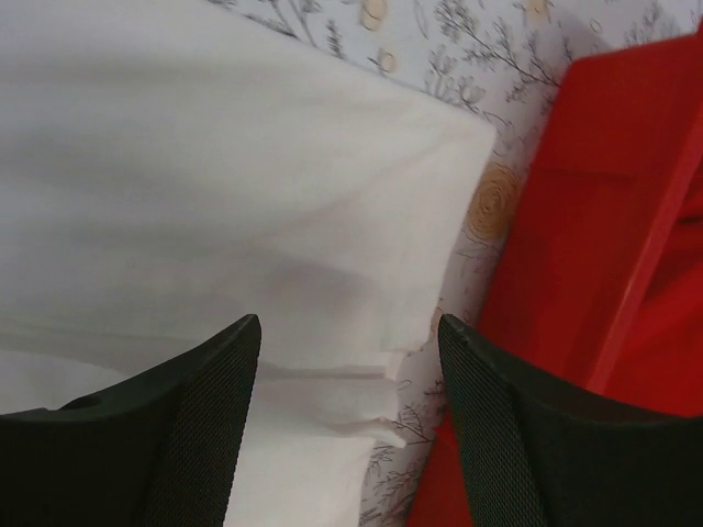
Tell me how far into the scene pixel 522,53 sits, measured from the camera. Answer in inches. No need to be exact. Approximately 8 in.
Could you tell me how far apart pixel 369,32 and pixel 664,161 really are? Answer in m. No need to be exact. Approximately 0.12 m.
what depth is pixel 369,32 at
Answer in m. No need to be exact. Approximately 0.16 m.
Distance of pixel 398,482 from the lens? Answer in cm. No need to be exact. Approximately 24 cm.
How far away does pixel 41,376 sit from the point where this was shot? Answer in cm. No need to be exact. Approximately 14 cm.
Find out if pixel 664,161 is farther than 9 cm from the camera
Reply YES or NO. YES.
